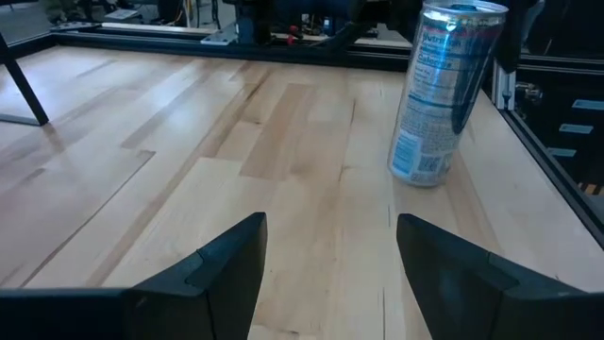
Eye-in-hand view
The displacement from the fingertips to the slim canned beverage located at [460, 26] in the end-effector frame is 0.086 m to the right, 0.076 m up and 0.111 m forward.
